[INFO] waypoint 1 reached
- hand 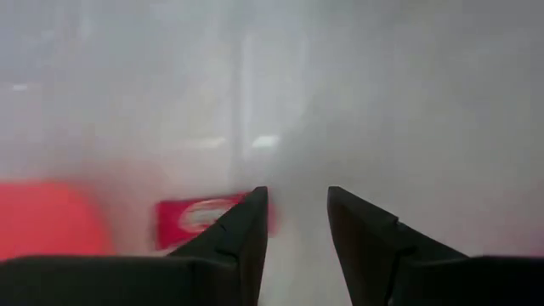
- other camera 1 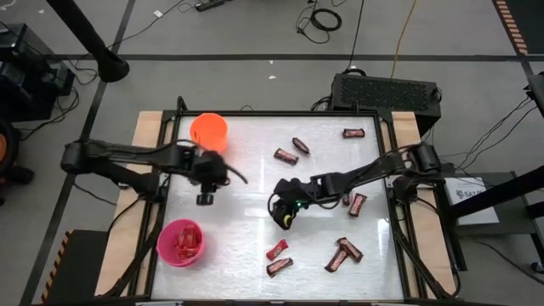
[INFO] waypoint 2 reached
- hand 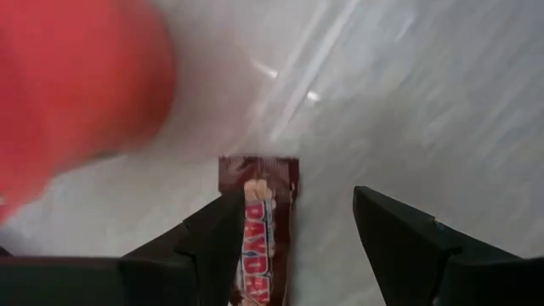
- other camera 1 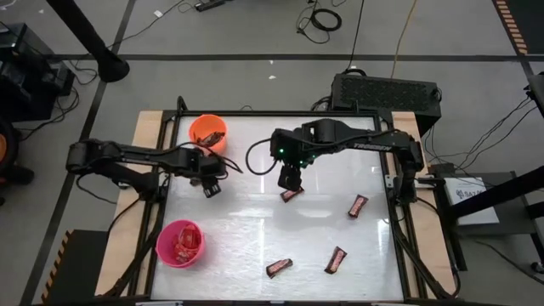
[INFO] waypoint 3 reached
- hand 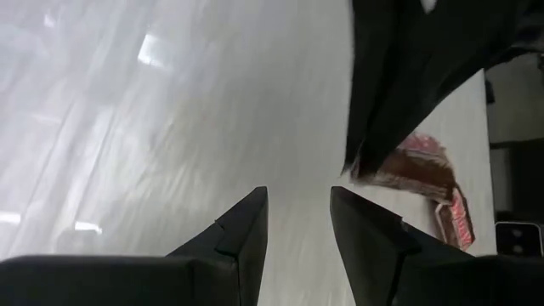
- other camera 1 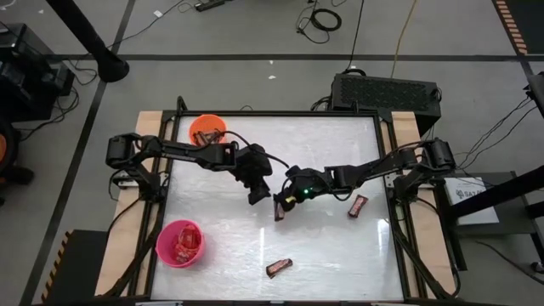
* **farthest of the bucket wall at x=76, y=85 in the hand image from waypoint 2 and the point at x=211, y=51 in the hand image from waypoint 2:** the point at x=211, y=51 in the hand image from waypoint 2
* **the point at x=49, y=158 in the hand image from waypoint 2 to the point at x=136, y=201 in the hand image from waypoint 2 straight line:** 4 inches
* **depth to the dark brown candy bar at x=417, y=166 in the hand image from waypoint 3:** 5 inches
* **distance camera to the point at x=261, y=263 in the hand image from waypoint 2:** 6 inches
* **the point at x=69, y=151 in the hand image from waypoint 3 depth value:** 6 inches
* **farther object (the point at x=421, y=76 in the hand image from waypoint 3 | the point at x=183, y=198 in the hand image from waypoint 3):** the point at x=183, y=198 in the hand image from waypoint 3
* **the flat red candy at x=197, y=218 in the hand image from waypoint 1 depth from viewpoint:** 8 inches
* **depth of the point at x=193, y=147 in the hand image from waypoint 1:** 8 inches
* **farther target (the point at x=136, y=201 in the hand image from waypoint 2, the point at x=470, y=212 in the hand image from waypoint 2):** the point at x=136, y=201 in the hand image from waypoint 2
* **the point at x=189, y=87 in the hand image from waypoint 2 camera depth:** 6 inches
